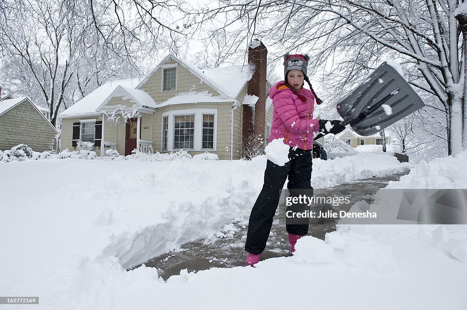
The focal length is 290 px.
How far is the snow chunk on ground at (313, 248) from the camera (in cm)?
202.9
